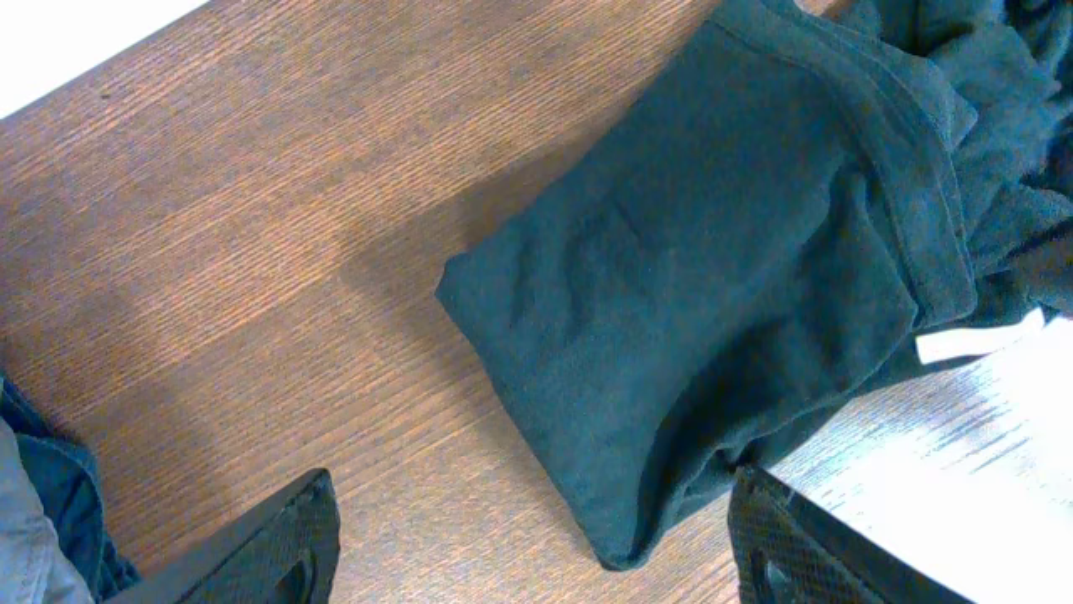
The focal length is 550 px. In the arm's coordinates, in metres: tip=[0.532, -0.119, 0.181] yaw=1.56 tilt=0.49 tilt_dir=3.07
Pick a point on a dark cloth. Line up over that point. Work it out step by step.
Dark cloth: pixel (57, 460)
Spot straight below the gripper: (524, 387)
Error right in the picture ≈ -0.220 m
Error up in the picture ≈ -0.039 m
Picture right, in the arm's axes = (cos(yaw), sin(yaw)) = (cos(1.56), sin(1.56)) = (0.011, 1.000)
Picture up, in the arm's axes = (-sin(yaw), cos(yaw)) = (-1.000, 0.011)
Move = error right * picture right + error up * picture up = -0.220 * (0.011, 1.000) + (-0.039) * (-1.000, 0.011) = (0.037, -0.220) m
New position = tip + move = (0.532, -0.119) + (0.037, -0.220) = (0.569, -0.339) m
Length of the move = sqrt(0.037^2 + (-0.220)^2) = 0.223 m
Lined up to begin with (within 0.02 m)? 0.223 >= 0.02, so no
